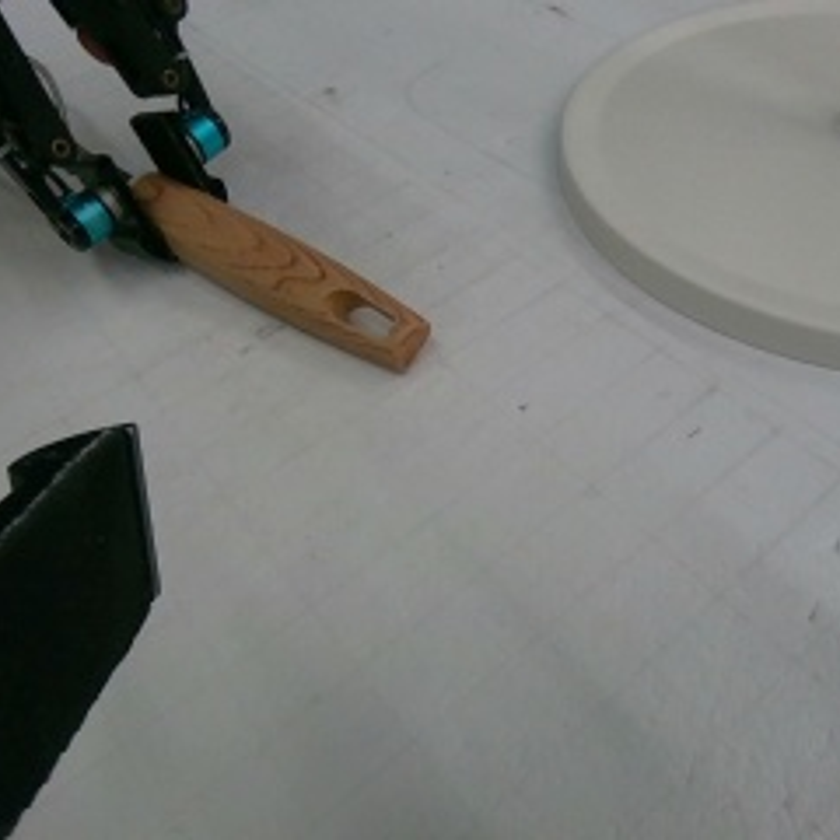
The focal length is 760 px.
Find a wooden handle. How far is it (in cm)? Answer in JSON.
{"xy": [264, 264], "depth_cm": 22.7}
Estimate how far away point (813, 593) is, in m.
0.165
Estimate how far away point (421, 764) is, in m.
0.150
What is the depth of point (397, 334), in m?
0.213
